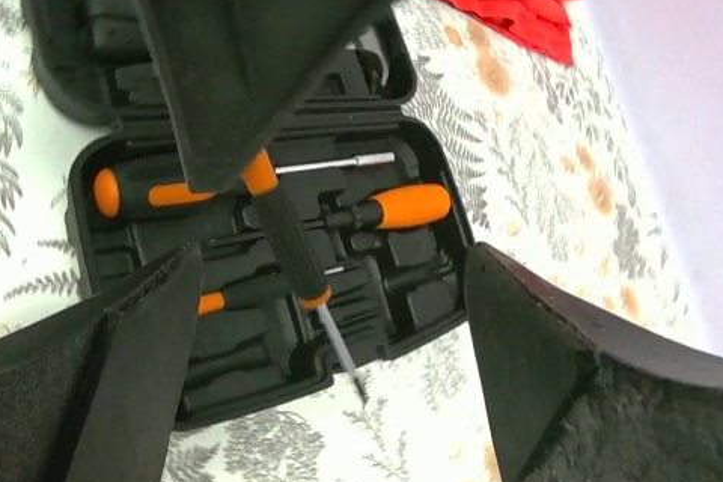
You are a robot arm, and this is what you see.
I want a half-size crop that excludes the thick screwdriver at (133, 190). Which half do I discard, right or left?
A. right B. left
Answer: B
Turning the photo upside down by flipping it top to bottom, on which side would the thick screwdriver at (133, 190) appear, left or right?
A. left B. right
Answer: A
